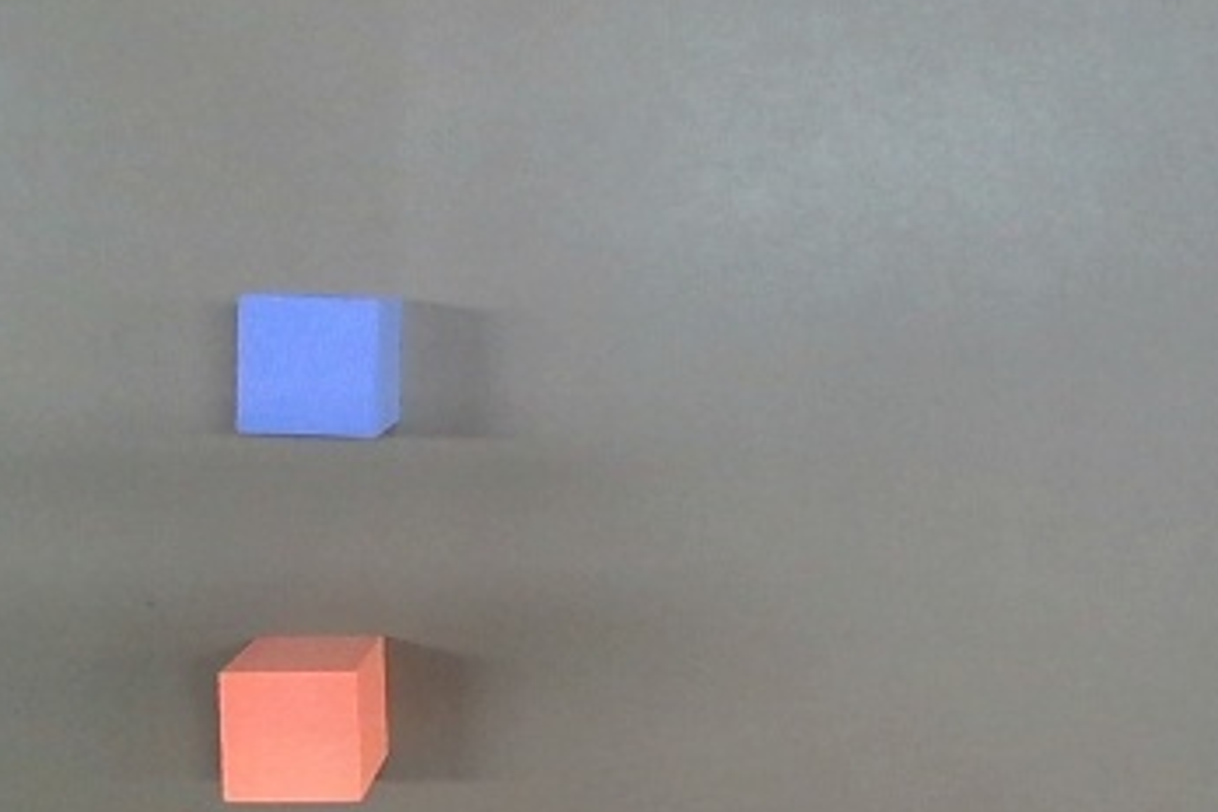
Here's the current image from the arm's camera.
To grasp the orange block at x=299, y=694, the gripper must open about 7.3 cm.
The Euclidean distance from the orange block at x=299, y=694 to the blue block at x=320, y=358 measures 15.1 cm.
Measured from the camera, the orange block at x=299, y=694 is 60.1 cm away.
